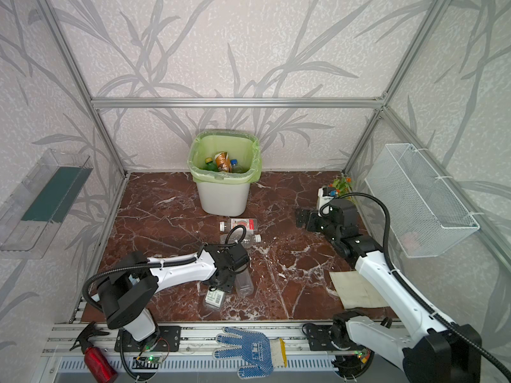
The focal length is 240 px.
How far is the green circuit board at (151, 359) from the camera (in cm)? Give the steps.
Endpoints: (139, 359), (163, 359)
Physical span ≈ 7.6 cm
Span in pixels = 163 − 139 = 24 px
Distance from the camera = focal length × physical span / span in pixels = 240 × 7.6 / 24 = 76.0 cm
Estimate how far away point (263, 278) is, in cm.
88.4
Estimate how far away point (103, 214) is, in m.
1.111
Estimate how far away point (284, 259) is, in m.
0.932
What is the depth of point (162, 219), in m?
1.052
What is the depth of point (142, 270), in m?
0.491
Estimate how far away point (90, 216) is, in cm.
100.0
